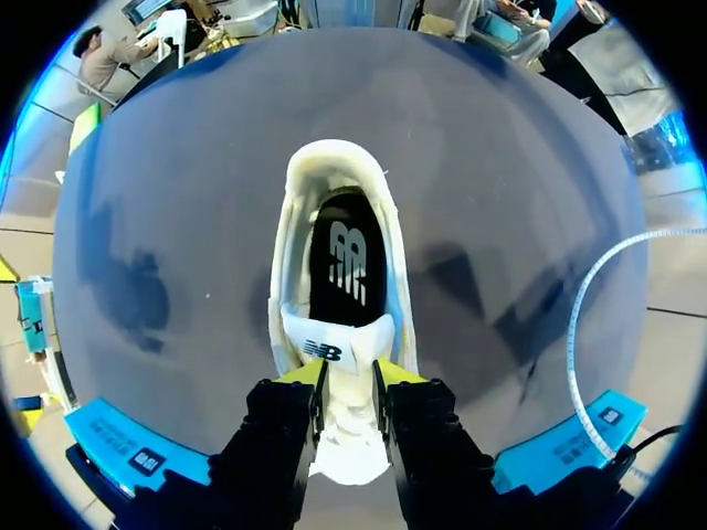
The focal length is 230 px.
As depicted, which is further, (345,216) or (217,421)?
(217,421)

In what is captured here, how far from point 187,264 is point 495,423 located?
1.371 ft

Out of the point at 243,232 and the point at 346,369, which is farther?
the point at 243,232

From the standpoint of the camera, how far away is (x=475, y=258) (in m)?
0.21

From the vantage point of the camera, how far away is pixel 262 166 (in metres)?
0.21

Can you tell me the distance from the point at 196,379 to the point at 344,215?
253 mm

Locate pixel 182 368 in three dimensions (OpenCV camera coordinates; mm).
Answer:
(-206, 119, 211)

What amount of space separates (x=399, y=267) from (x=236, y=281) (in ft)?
0.54

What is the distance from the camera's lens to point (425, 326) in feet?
0.69

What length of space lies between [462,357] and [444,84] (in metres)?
0.33

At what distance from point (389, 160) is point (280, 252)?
151 mm

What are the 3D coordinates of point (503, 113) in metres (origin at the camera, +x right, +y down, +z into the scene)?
(0.202, -0.210, 0.209)

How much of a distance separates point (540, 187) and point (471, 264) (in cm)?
15.6

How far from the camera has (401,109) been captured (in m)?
0.21

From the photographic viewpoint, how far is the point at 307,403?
7.2cm

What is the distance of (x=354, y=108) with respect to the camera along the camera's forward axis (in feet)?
0.69

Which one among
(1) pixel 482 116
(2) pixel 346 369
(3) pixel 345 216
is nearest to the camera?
(2) pixel 346 369

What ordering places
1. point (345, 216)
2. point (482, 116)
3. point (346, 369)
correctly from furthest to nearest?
point (482, 116) > point (345, 216) > point (346, 369)

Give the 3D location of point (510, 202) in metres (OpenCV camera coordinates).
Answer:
(0.178, -0.076, 0.210)

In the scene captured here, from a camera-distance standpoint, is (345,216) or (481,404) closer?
(345,216)

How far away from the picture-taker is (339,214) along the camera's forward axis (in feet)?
0.50

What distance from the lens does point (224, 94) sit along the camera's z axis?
0.21 meters

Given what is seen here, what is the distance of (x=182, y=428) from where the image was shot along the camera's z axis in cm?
21.2
